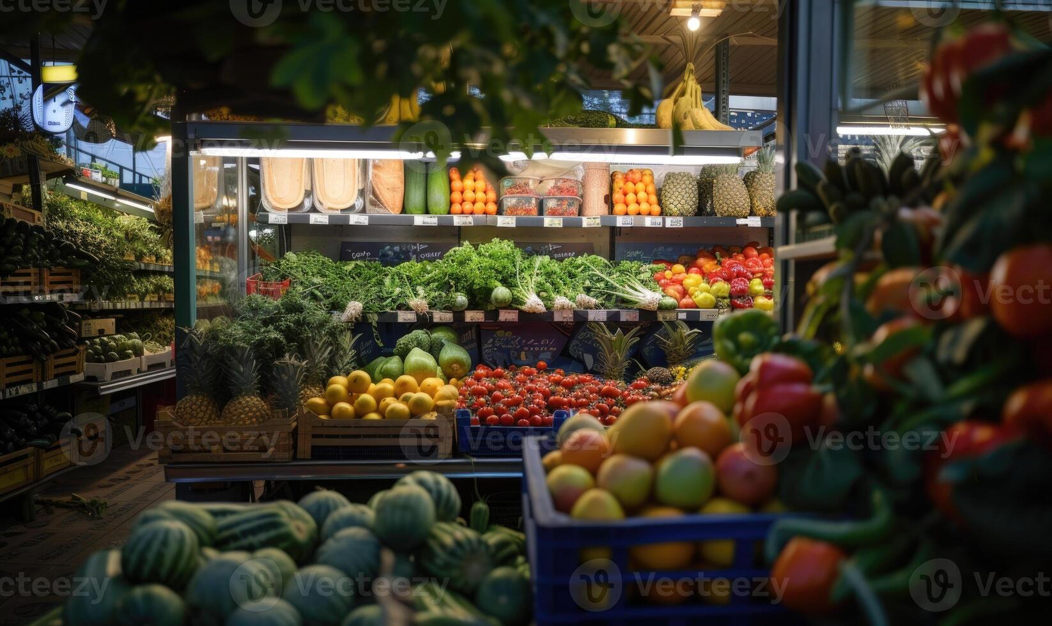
(1) What depth would a depth sensor at the camera report for the wooden crate at (x=377, y=438)? Reply in plain English.
Solution: Its depth is about 8.0 ft.
(2) Quick one: depth of the pineapple at (x=197, y=385)? Reply in plain English.
Solution: I'd estimate 8.2 ft.
(3) what's the gap in depth from point (x=969, y=256) to point (x=535, y=172)
Reply in plain English.
Solution: Roughly 8.3 ft.
(4) Depth reading at the blue plastic crate at (x=502, y=435)? Reply in plain English.
Solution: The depth is 8.0 ft.
(5) I need to know which is nearer the camera, the bell pepper at (x=742, y=336) or point (x=282, y=333). Reply in plain English.
Solution: The bell pepper at (x=742, y=336).
(6) At what distance from the camera does point (x=315, y=434) appear? Reply in plain English.
Solution: About 7.9 ft.
